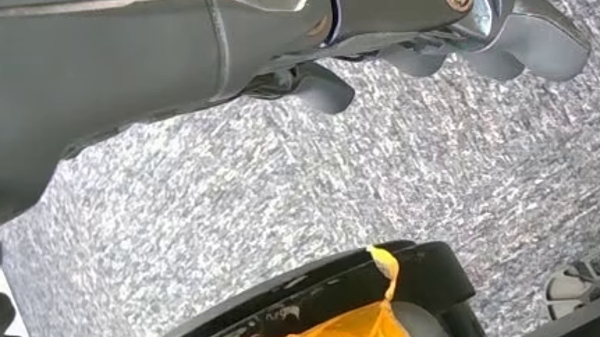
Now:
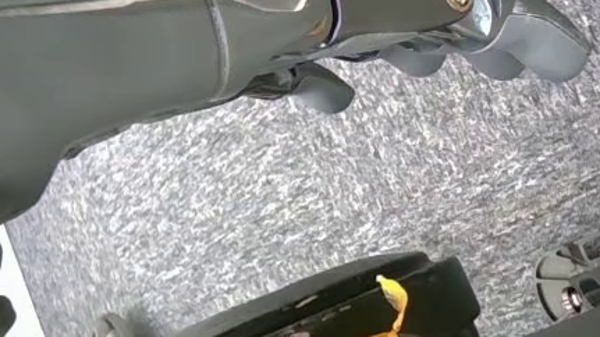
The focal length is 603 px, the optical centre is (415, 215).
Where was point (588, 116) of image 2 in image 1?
[579, 134]
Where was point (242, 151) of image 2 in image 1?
[245, 206]
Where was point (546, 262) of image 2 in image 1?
[555, 283]
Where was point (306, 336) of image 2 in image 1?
[296, 309]
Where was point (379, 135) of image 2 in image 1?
[377, 176]
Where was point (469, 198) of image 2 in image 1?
[472, 228]
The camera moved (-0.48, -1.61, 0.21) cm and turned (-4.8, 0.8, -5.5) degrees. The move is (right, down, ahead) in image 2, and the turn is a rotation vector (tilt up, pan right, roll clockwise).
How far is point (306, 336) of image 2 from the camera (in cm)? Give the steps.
In image 1: (296, 309)
Lens distortion: small
With the camera's turn undone = (296, 309) rotated by (4.8, -0.8, 5.5) degrees = (282, 246)
Shift in y = 246 - 336 = -90 px
Pixels from centre = 246 - 215 = 31 px
Depth = (focal length * move down - pixels from centre * move ahead) / shift = (603 * (-1.61) - 31 * 0.21) / (-90) = (-970.83 - 6.51) / (-90) = -977.34 / (-90) = 10.9 cm
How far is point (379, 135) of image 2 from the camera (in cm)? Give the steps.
In image 1: (377, 176)
Lens distortion: small
With the camera's turn undone = (377, 176) rotated by (4.8, -0.8, 5.5) degrees = (375, 121)
Shift in y = 121 - 135 = -14 px
Pixels from centre = 121 - 215 = -94 px
Depth = (focal length * move down - pixels from centre * move ahead) / shift = (603 * (-1.61) - (-94) * 0.21) / (-14) = (-970.83 - (-19.74)) / (-14) = -951.09 / (-14) = 67.9 cm
